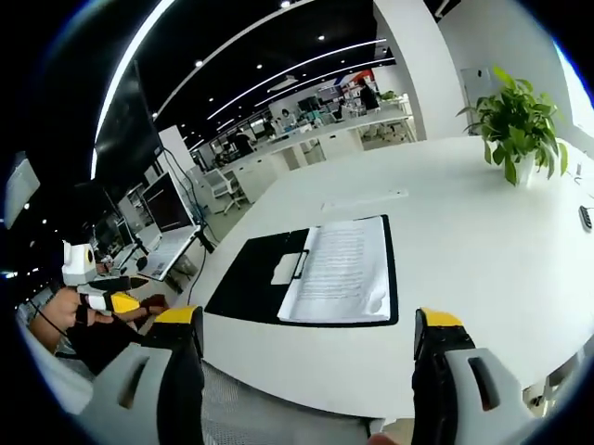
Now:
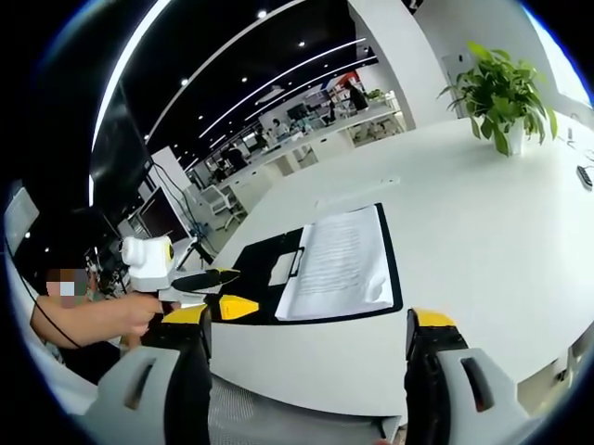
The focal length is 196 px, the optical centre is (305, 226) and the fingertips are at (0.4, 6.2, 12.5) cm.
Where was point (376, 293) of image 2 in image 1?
[376, 307]
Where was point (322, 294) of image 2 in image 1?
[324, 300]
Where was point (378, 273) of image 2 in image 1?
[379, 287]
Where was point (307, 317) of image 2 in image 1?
[309, 320]
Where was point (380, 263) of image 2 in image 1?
[382, 277]
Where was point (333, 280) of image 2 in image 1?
[336, 288]
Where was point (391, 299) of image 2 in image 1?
[388, 313]
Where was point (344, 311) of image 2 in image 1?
[345, 319]
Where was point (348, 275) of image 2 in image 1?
[350, 285]
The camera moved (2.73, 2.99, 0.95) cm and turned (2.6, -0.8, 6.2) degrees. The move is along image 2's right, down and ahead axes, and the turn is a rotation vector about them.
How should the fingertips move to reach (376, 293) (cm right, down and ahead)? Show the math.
In image 1: (376, 307)
Lens distortion: too large to triangulate
Depth by eye ≈ 27.9 cm
Right of the camera ≈ 11.2 cm
Down from the camera ≈ 10.5 cm
From the fingertips = (right, down, depth) - fingertips = (11.2, 10.5, 27.9) - (0.4, 6.2, 12.5) = (10.8, 4.3, 15.4) cm
Between the fingers? no
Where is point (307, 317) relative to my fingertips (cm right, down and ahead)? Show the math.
In image 1: (309, 320)
Lens distortion: small
Without the rotation = (309, 320) rotated by (-2.6, 0.8, -6.2) degrees = (323, 330)
Disparity in x = 323 - 307 = 16 px
Pixels from centre = 323 - 305 = 18 px
Depth = (focal length · move right - pixels from centre · move ahead) / disparity = (196 · 2.73 - 18 · 0.95) / 16 = (535.08 - 17.1) / 16 = 517.98 / 16 = 32.4 cm
Right of the camera ≈ 0.5 cm
Down from the camera ≈ 16.3 cm
From the fingertips = (right, down, depth) - fingertips = (0.5, 16.3, 32.4) - (0.4, 6.2, 12.5) = (0.1, 10.1, 19.9) cm
Between the fingers? no
